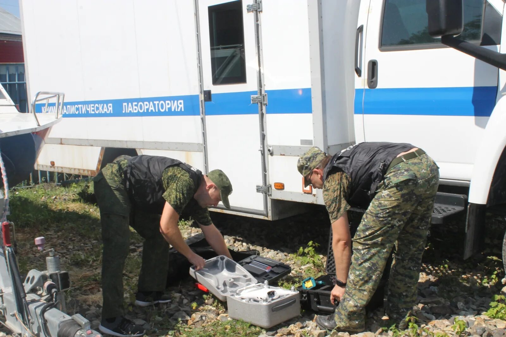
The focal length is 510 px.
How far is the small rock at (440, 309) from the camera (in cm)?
388.3
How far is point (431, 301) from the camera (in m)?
4.016
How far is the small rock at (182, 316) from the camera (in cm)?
402.3
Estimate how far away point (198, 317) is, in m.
3.988
